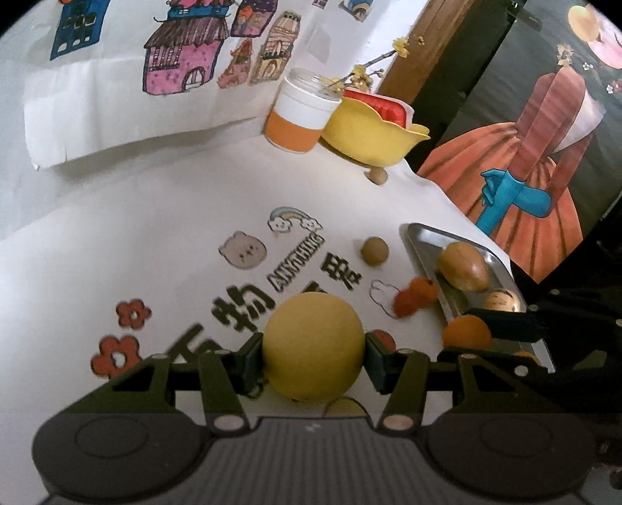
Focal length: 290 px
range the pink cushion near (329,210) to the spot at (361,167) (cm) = pink cushion not visible
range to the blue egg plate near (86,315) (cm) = not in this picture
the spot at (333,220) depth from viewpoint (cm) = 30.1
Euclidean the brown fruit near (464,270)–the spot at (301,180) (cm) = 21.5
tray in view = yes
